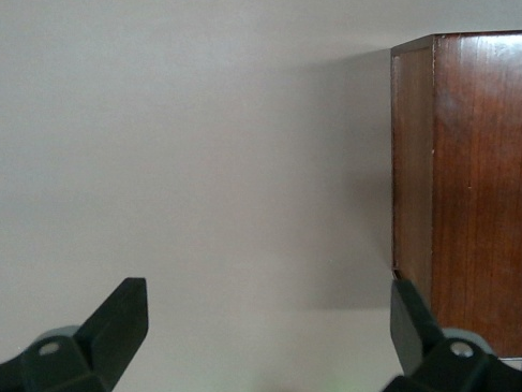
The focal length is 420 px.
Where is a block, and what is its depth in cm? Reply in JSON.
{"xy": [513, 122], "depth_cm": 40.2}
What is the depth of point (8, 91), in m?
0.630
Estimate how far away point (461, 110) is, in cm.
40.1
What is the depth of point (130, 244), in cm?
66.1
